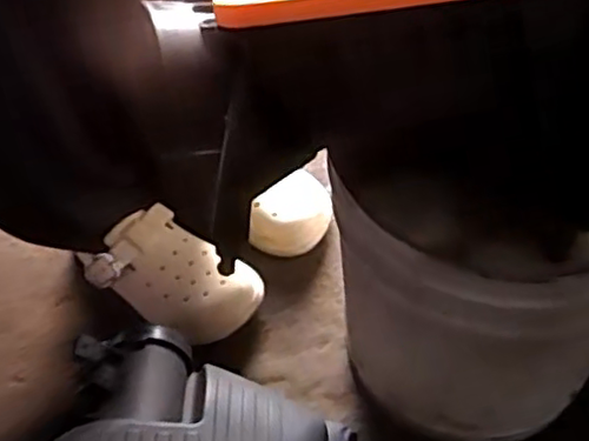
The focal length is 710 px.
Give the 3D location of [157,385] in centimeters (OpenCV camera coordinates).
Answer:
(-11.7, 14.6, 64.5)

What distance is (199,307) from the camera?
0.75m

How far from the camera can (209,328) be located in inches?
29.57

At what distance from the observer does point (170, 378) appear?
0.66 m

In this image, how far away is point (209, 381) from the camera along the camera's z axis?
2.067 feet

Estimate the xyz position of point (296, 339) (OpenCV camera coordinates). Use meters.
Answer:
(0.005, 0.130, 0.777)

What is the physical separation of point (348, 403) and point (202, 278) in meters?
0.20

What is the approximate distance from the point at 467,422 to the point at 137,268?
1.217 feet

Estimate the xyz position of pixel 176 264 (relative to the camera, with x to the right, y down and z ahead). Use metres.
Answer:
(-0.119, 0.046, 0.761)

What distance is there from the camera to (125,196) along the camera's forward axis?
0.82m

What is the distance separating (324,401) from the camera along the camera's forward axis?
73.1 cm

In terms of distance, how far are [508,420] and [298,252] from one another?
32.0 cm

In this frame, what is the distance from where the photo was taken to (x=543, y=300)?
1.338ft

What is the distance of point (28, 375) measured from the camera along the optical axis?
812mm

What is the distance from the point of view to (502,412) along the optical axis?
591mm

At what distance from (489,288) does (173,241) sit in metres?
0.44
